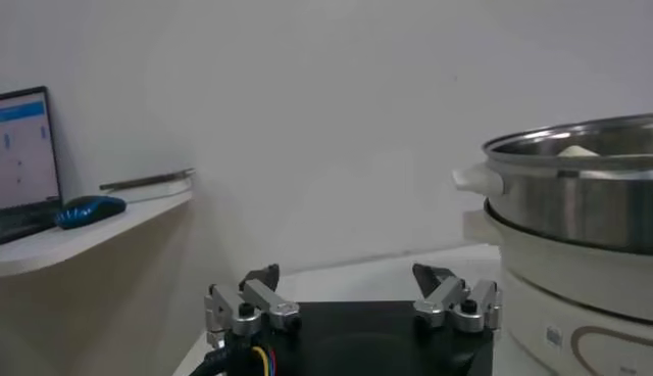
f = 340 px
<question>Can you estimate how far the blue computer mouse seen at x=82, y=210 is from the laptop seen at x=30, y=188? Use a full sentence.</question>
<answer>A string stretched from the laptop seen at x=30, y=188 to the blue computer mouse seen at x=82, y=210 would measure 34.4 cm.</answer>
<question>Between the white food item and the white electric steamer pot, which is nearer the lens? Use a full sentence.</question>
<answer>Out of the white electric steamer pot and the white food item, closest to the camera is the white electric steamer pot.</answer>
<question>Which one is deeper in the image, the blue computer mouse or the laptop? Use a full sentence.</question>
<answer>Of the two, the laptop and the blue computer mouse, the farther is the laptop.</answer>
